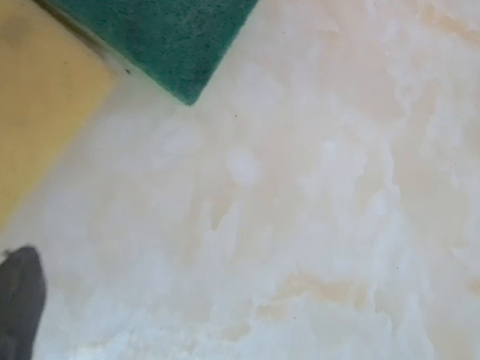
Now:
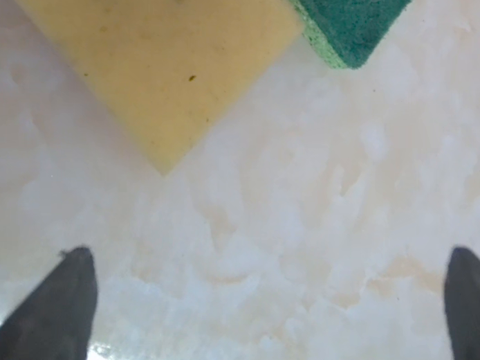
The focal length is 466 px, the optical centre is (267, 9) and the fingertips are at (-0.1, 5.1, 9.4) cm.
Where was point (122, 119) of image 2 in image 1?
out of view
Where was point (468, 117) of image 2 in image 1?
[350, 117]
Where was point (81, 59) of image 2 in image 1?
out of view
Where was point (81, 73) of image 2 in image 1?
out of view
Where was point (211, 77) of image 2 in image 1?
[14, 153]
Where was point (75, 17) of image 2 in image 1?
out of view
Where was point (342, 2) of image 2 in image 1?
[162, 42]
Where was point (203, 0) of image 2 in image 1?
out of view
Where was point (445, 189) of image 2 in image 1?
[333, 196]
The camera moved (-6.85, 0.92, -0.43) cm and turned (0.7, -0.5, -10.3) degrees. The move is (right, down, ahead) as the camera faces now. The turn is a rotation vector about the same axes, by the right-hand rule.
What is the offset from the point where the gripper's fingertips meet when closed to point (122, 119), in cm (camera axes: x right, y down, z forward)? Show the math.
Match in image 1: out of view, so can't triangulate
Depth: about 14.3 cm
Right of the camera: about -4.4 cm
Down from the camera: about 3.2 cm
Offset = (right, down, depth) - fingertips = (-4.4, 3.2, 14.3) - (-0.1, 5.1, 9.4) = (-4.3, -1.9, 4.9) cm
Would closing now pinch that exact spot? no
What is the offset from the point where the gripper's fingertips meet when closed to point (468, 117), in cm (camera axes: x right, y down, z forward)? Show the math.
Match in image 1: (350, 117)
Lens distortion: small
Without the rotation = (350, 117) rotated by (-0.7, 0.5, 10.3) degrees = (333, 137)
Shift in x = 333 - 468 = -135 px
Pixels from centre = 333 - 267 = 66 px
Depth = (focal length * move right - pixels from centre * move ahead) / shift = (466 * (-6.85) - 66 * (-0.43)) / (-135) = (-3192.1 - (-28.38)) / (-135) = -3163.72 / (-135) = 23.4 cm
Right of the camera: about 10.2 cm
Down from the camera: about 5.1 cm
Offset = (right, down, depth) - fingertips = (10.2, 5.1, 23.4) - (-0.1, 5.1, 9.4) = (10.3, 0.0, 14.0) cm
Would closing now pinch that exact spot? no
